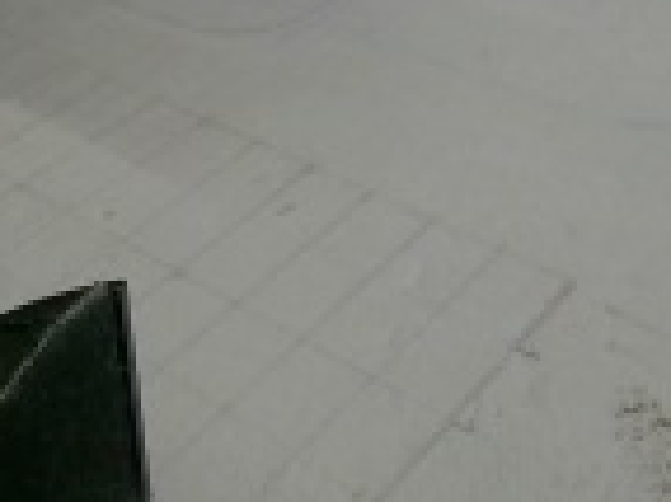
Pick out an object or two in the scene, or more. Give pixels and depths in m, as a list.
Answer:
- white mat [438,86]: 0.291 m

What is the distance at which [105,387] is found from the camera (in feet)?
0.332

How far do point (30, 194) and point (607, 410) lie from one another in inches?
6.16

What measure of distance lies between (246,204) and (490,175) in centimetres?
6.2

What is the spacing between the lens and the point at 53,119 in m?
0.296

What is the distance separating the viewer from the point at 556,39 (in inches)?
12.02

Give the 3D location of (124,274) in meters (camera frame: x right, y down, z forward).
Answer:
(-0.048, 0.006, 0.244)

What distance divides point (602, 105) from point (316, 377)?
12.0cm

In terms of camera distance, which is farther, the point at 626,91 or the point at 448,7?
the point at 448,7

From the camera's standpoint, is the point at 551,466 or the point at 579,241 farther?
the point at 579,241

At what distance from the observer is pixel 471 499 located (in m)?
0.186

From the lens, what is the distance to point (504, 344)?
214 mm

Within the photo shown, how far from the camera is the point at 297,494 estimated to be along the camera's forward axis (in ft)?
0.628

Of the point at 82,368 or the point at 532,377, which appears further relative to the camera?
the point at 532,377

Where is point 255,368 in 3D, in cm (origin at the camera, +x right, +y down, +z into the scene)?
(-1.6, 2.5, 21.7)

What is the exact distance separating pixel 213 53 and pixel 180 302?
0.355 ft

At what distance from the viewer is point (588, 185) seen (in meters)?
0.252

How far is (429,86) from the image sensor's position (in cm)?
29.1
